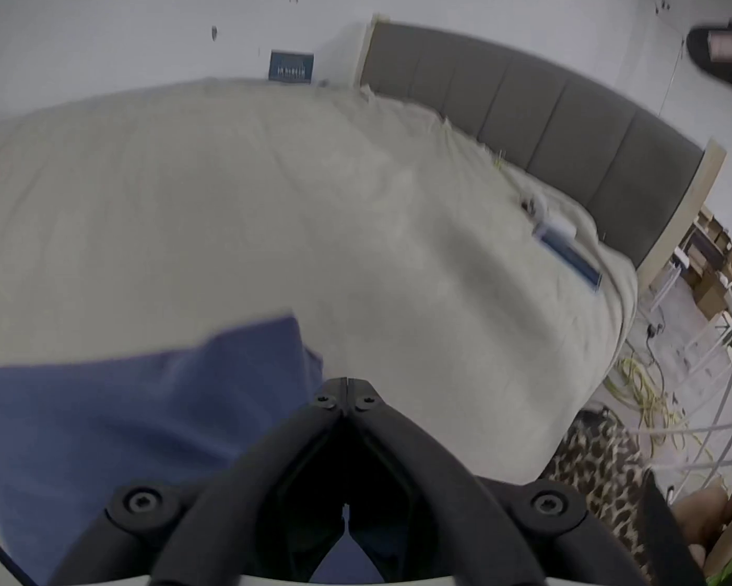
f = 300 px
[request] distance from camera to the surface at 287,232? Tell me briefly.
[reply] The depth of the surface at 287,232 is 11.6 inches.
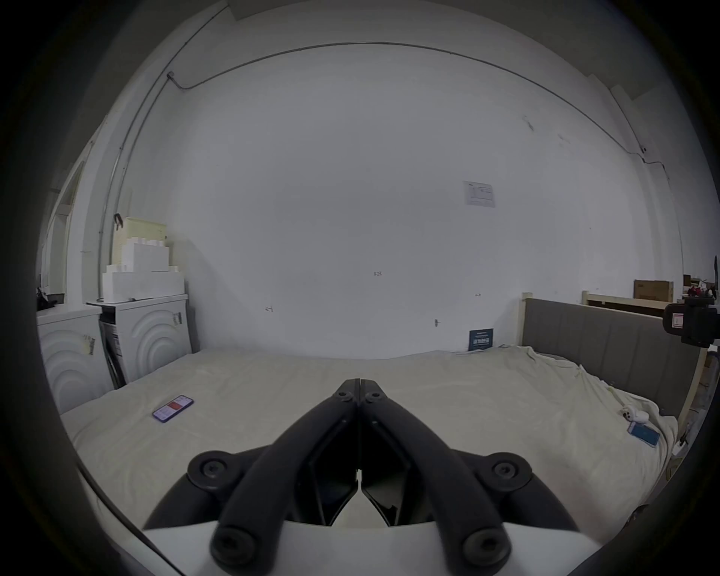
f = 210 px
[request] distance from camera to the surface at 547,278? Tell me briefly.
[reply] The depth of the surface at 547,278 is 45.0 inches.
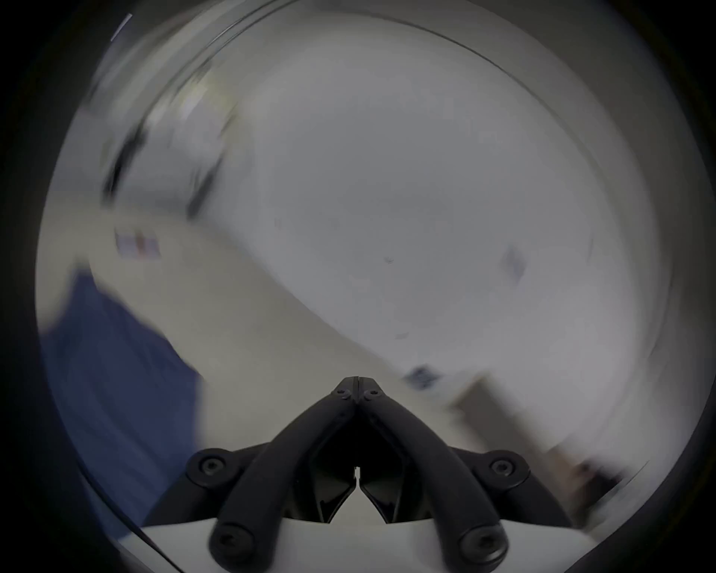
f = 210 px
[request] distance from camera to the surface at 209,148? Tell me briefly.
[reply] The depth of the surface at 209,148 is 35.6 inches.
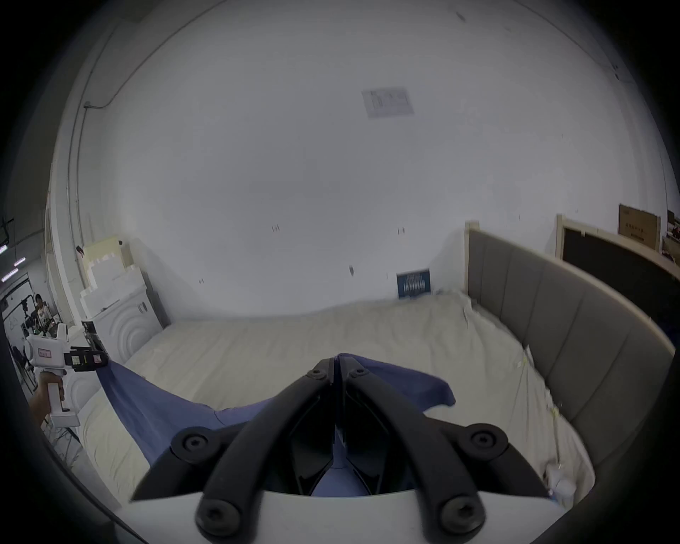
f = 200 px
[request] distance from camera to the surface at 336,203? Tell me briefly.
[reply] The depth of the surface at 336,203 is 35.9 inches.
